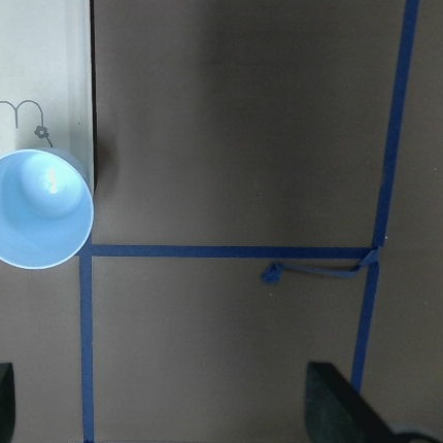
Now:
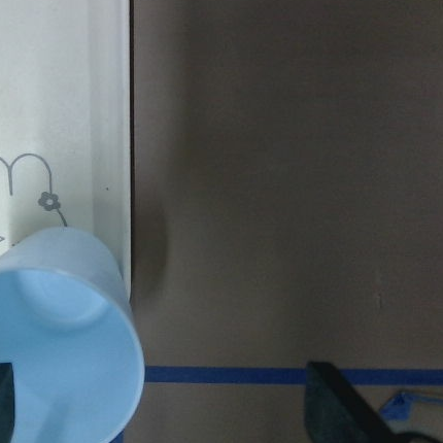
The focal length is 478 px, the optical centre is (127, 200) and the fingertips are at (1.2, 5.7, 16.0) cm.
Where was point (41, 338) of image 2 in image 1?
[36, 219]
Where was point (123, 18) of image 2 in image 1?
[86, 11]
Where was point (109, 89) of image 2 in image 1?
[79, 58]
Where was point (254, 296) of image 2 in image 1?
[176, 197]
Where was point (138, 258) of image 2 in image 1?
[99, 169]
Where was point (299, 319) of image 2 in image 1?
[206, 213]
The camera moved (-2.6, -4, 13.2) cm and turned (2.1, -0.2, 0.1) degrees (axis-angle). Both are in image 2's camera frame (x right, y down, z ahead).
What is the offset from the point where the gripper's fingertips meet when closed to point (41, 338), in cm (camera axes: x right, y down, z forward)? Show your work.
In image 1: (36, 219)
Lens distortion: small
Without the rotation = (36, 219) rotated by (-2.1, 0.2, -0.1) degrees = (38, 237)
Shift in y = 237 - 338 = -101 px
Pixels from centre = 237 - 200 = 37 px
Depth = (focal length * move down - pixels from centre * move ahead) / shift = (478 * (-4) - 37 * 13.2) / (-101) = (-1912 - 488.4) / (-101) = -2400.4 / (-101) = 23.8 cm
Right of the camera = (x - centre x) * depth / focal length = (41 - 127) * 23.8 / 478 = -4.3 cm
Down from the camera = (y - centre y) * depth / focal length = (338 - 200) * 23.8 / 478 = 6.9 cm
From the fingertips = (right, down, depth) - fingertips = (-4.3, 6.9, 23.8) - (1.2, 5.7, 16.0) = (-5.5, 1.2, 7.8) cm
Between the fingers? no
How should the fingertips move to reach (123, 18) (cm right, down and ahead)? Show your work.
In image 1: (86, 11)
Lens distortion: small
Without the rotation = (86, 11) rotated by (-2.1, 0.2, -0.1) degrees = (88, 31)
Shift in x = 88 - 123 = -35 px
Pixels from centre = 88 - 127 = -39 px
Depth = (focal length * move right - pixels from centre * move ahead) / shift = (478 * (-2.6) - (-39) * 13.2) / (-35) = (-1242.8 - (-514.8)) / (-35) = -728 / (-35) = 20.8 cm
Right of the camera = (x - centre x) * depth / focal length = (123 - 127) * 20.8 / 478 = -0.2 cm
Down from the camera = (y - centre y) * depth / focal length = (18 - 200) * 20.8 / 478 = -7.9 cm
From the fingertips = (right, down, depth) - fingertips = (-0.2, -7.9, 20.8) - (1.2, 5.7, 16.0) = (-1.4, -13.6, 4.8) cm
Between the fingers? no
